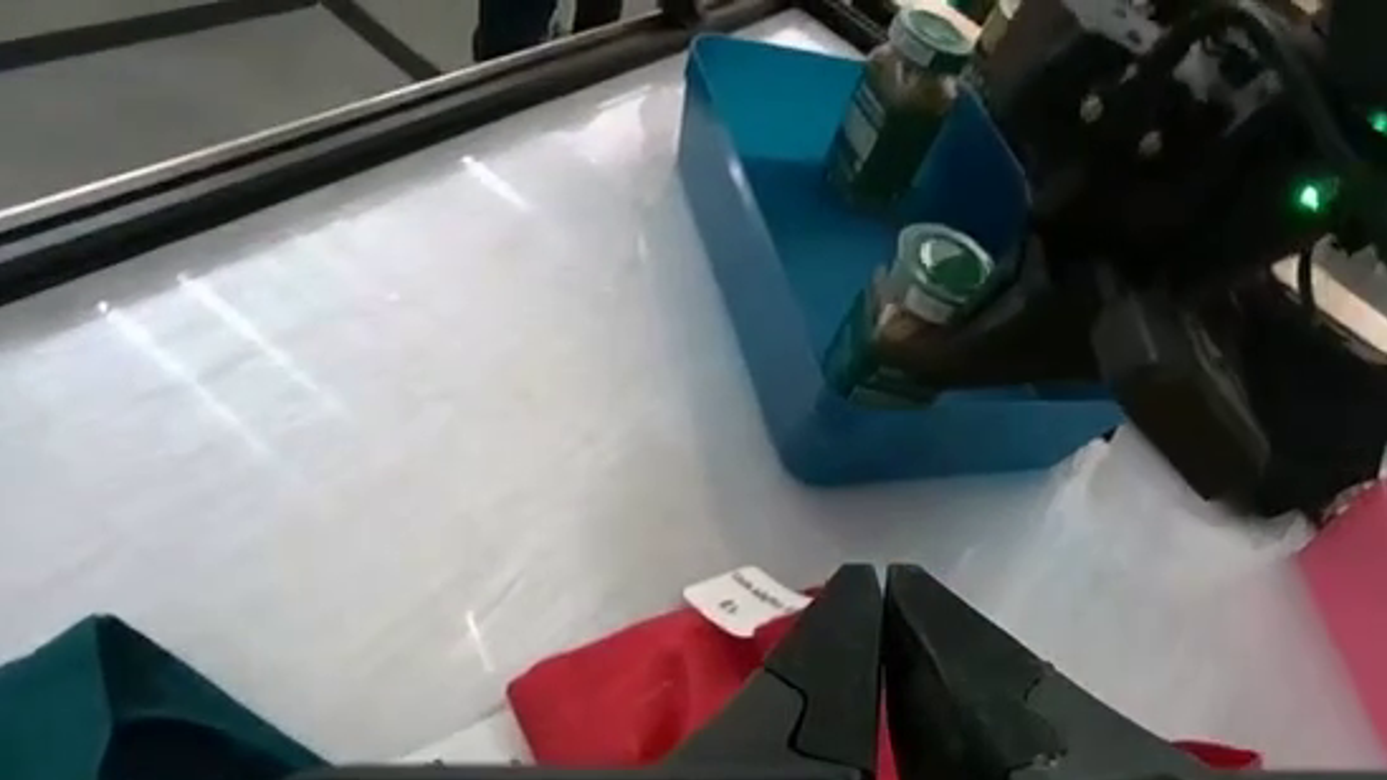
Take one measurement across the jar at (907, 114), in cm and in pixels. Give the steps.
Actual span ≈ 5.1 cm
Opposite edges: (856, 89), (937, 129)
Span in pixels = √((937 − 856)² + (129 − 89)²) = 90 px
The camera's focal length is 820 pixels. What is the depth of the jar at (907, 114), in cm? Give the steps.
Depth = focal length × actual span ÷ span in pixels = 820 × 5.1 ÷ 90 = 46.5 cm
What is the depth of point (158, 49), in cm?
152.1
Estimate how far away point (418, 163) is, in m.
0.398
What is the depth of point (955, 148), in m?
0.510
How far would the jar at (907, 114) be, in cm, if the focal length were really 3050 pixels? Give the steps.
Depth = focal length × actual span ÷ span in pixels = 3050 × 5.1 ÷ 90 = 172.8 cm
